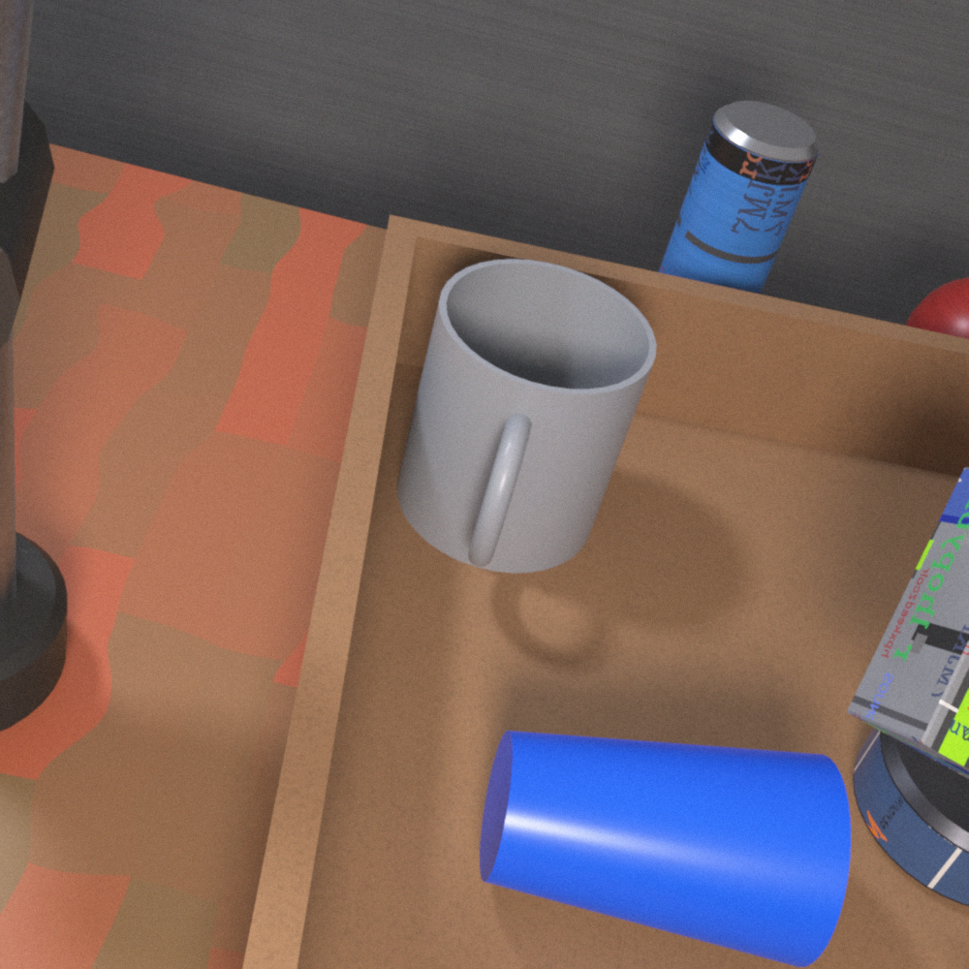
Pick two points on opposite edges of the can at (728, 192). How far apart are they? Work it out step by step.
Real size ~ 5.1 cm
Edges: (692, 180), (791, 215)
Size in the image = sqrt((791 - 692)**2 + (215 - 180)**2) = 105 px
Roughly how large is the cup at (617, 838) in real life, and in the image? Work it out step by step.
Real size ~ 11.8 cm
Edges: (482, 824), (849, 864)
Size in the image = sqrt((849 - 482)**2 + (864 - 824)**2) = 369 px
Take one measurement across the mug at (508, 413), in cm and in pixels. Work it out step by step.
Real size ~ 8.6 cm
Edges: (418, 391), (623, 442)
Size in the image = sqrt((623 - 418)**2 + (442 - 391)**2) = 211 px
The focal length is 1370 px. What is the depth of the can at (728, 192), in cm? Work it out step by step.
Depth = focal length * real size / size in the image = 1370 * 5.1 / 105 = 66.5 cm
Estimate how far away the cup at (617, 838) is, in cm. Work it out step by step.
Depth = focal length * real size / size in the image = 1370 * 11.8 / 369 = 43.8 cm
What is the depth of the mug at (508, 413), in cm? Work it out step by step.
Depth = focal length * real size / size in the image = 1370 * 8.6 / 211 = 55.8 cm
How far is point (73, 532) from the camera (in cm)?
54.6
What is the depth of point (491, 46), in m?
0.991
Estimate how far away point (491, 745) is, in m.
0.509
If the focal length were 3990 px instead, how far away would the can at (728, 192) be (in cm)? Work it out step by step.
Depth = focal length * real size / size in the image = 3990 * 5.1 / 105 = 193.8 cm
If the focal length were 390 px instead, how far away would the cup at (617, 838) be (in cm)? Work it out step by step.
Depth = focal length * real size / size in the image = 390 * 11.8 / 369 = 12.5 cm
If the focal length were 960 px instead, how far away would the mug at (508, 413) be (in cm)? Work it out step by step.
Depth = focal length * real size / size in the image = 960 * 8.6 / 211 = 39.1 cm
